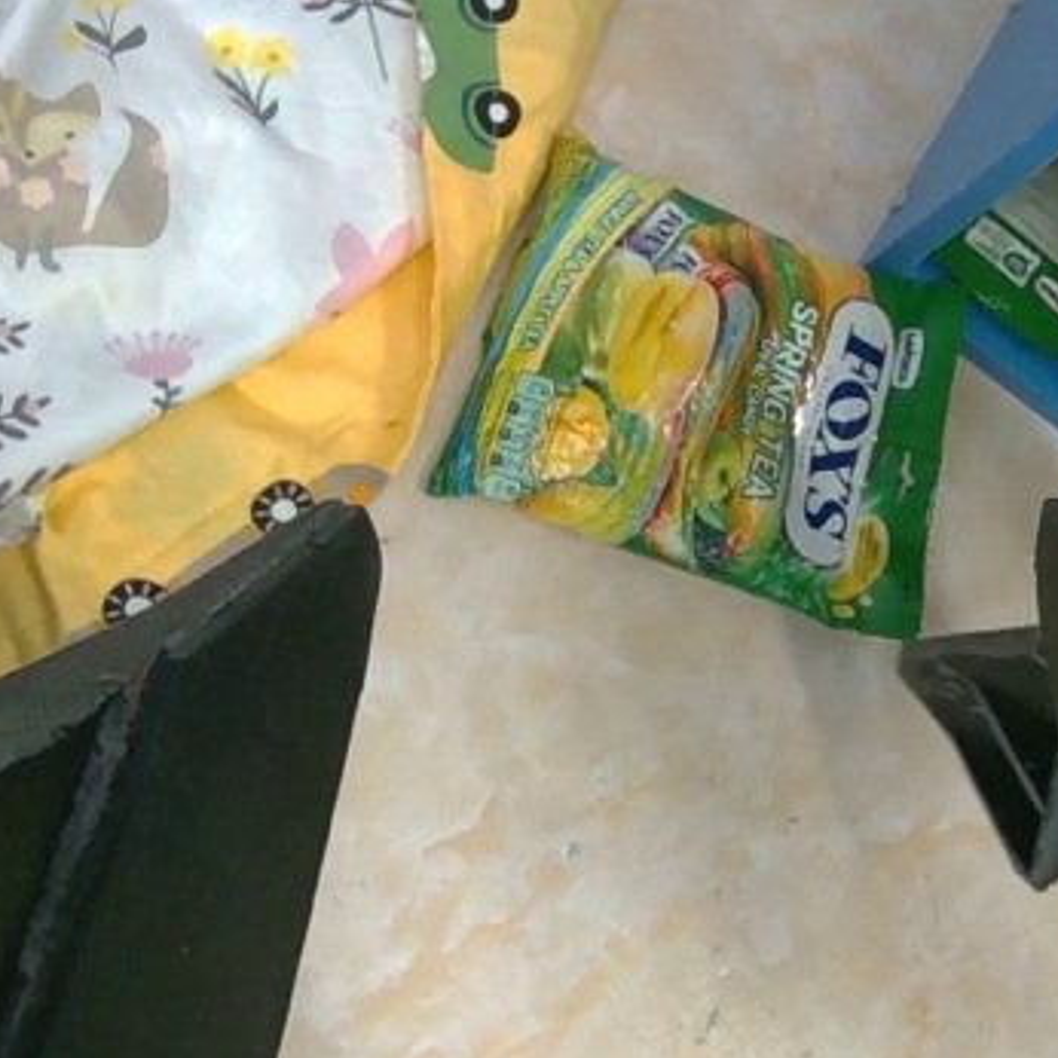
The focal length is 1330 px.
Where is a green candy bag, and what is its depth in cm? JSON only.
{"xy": [713, 383], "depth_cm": 43.7}
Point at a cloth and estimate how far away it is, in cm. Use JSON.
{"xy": [65, 56], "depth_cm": 39.7}
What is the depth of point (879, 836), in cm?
43.9
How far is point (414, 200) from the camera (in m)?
0.434
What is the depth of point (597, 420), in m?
0.422
